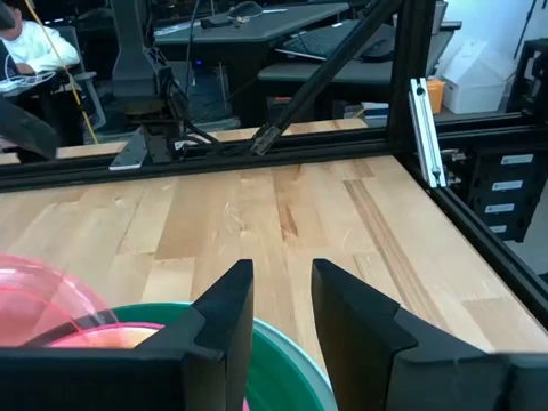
### Please tell me the depth of the point at 41,113 as seen from the camera. Give it in centimetres.
194.5

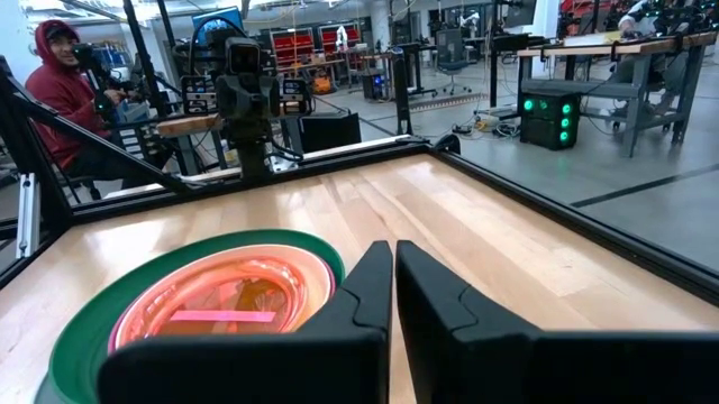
### Please tell me the depth of the point at 593,182 as seen from the camera. Give it in centimetres.
237.7

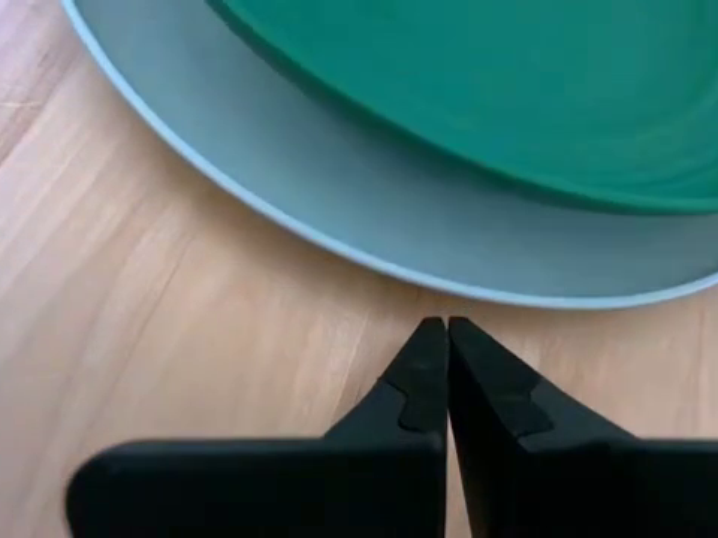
### Please tell me the depth of the point at 500,414 as seen from the camera. Give it in centimetres.
6.5

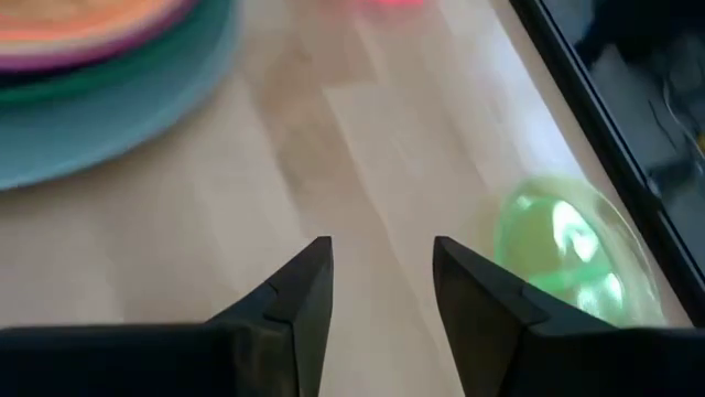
### Please tell me the depth of the point at 137,60 as seen from the camera. Give it in centimetres.
15.5

